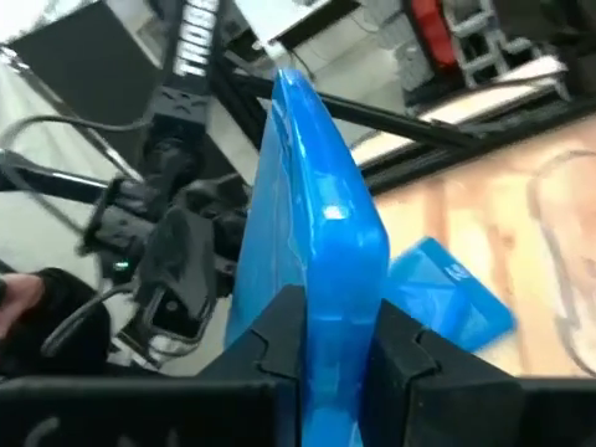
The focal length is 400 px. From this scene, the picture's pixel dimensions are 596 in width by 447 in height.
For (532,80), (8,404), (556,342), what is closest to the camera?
(8,404)

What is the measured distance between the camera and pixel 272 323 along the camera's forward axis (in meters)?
0.08

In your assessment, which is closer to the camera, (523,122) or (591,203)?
(591,203)

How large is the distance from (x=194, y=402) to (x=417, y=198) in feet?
1.54

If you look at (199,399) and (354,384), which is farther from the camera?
(354,384)

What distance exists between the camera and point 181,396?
0.04 m

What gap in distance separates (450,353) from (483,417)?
2.5 cm

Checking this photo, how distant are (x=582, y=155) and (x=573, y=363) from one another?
215 millimetres

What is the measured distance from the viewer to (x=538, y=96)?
1.500 ft

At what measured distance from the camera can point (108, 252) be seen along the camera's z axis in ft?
0.90

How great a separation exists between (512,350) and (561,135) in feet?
0.82

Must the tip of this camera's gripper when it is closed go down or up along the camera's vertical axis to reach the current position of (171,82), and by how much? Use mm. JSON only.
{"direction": "up", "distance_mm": 133}

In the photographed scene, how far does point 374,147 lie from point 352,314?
53.1 cm

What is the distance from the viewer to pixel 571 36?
40.7 cm

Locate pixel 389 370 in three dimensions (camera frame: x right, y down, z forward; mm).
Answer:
(15, 25, 68)

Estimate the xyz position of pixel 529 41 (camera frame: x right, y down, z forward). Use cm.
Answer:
(24.0, -18.9, 42.6)

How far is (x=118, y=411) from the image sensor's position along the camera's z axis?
35 millimetres

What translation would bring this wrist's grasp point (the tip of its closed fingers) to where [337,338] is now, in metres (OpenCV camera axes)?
(0.001, 0.002, -0.034)

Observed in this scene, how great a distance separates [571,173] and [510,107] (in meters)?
0.13

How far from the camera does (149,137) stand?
12.92 inches

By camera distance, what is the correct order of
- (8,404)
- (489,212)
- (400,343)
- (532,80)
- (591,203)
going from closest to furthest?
(8,404), (400,343), (591,203), (489,212), (532,80)

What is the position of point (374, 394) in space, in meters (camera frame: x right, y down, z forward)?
(0.014, 0.032, 0.075)

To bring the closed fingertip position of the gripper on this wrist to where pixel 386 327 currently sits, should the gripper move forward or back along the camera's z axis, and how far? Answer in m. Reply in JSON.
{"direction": "back", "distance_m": 0.032}

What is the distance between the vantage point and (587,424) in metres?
0.04

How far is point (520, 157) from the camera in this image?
432 millimetres

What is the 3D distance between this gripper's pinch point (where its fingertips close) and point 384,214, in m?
0.40

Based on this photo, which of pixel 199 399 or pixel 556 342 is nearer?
pixel 199 399
